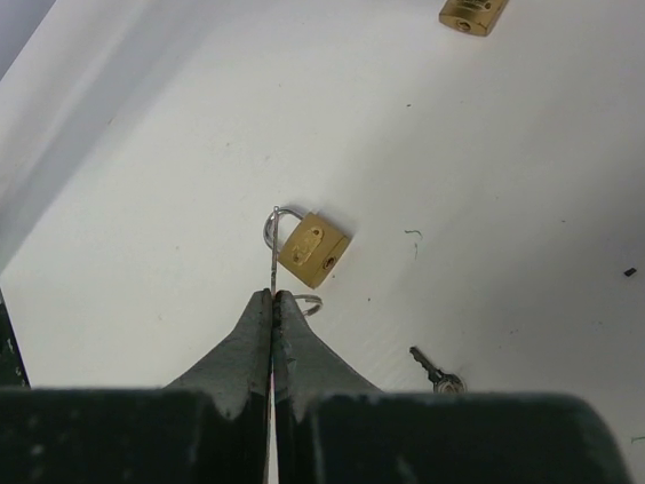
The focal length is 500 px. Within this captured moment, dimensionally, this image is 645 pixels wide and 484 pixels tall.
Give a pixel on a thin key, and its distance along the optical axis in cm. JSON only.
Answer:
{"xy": [272, 255], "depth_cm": 31.5}

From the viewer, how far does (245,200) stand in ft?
1.13

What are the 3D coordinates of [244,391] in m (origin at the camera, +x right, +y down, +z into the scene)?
(-0.012, 0.023, 0.074)

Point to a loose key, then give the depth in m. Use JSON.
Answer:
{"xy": [431, 369], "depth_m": 0.249}

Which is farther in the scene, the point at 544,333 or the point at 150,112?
the point at 150,112

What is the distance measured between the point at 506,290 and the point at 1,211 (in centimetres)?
52.3

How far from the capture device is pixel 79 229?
43.3cm

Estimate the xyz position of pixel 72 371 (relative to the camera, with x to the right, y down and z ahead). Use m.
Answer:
(-0.201, 0.104, 0.379)

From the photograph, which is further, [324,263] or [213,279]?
[213,279]

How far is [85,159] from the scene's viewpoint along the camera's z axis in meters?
0.46

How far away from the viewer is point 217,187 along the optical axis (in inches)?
14.27

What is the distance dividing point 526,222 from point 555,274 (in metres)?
0.03

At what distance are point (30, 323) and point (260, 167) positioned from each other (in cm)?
26.6

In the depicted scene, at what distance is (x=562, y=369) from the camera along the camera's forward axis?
225 millimetres

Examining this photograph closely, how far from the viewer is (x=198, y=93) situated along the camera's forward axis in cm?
40.8

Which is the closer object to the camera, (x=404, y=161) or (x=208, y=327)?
(x=404, y=161)

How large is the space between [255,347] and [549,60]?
0.25 meters

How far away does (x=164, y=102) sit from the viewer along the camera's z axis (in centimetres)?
42.7

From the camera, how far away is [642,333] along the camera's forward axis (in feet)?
0.71

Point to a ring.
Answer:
[309,303]
